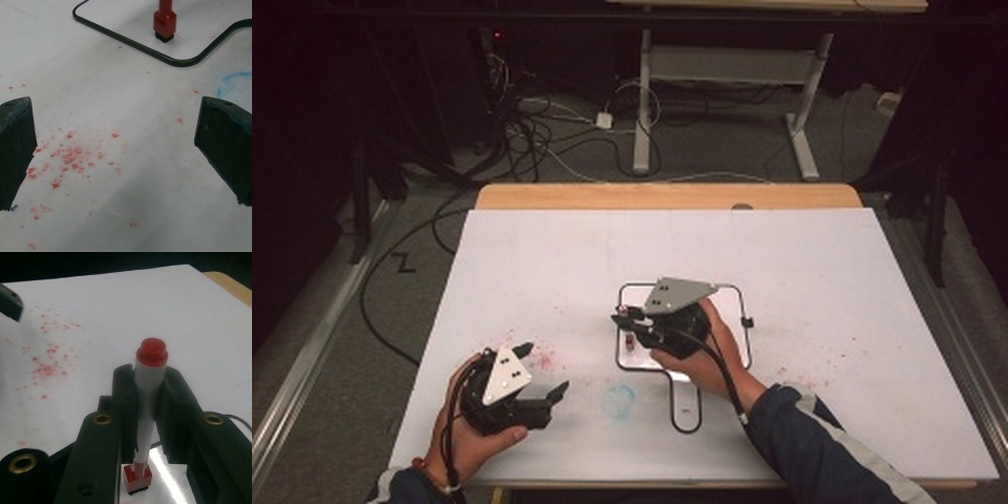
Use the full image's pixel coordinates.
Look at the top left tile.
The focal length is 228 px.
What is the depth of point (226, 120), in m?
0.07
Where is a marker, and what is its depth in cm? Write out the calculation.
Location: (164, 19)
Edges: (153, 21), (175, 21)
Apparent size = 175 - 153 = 22 px
True size ≈ 1.8 cm
Distance = focal length · true size / apparent size = 228 · 1.8 / 22 = 18.7 cm
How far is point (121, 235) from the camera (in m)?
0.12
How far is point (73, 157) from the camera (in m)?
0.15
